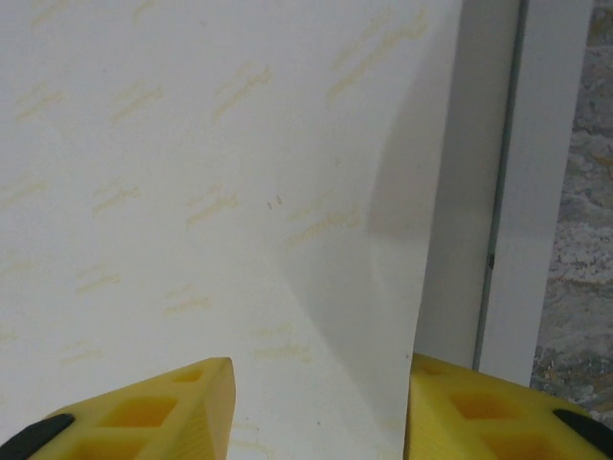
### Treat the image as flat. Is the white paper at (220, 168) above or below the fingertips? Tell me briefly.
The white paper at (220, 168) appears above the fingertips in the image.

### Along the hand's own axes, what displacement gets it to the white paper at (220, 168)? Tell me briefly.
Shift 3.7 cm left, 2.9 cm up and 8.2 cm forward.

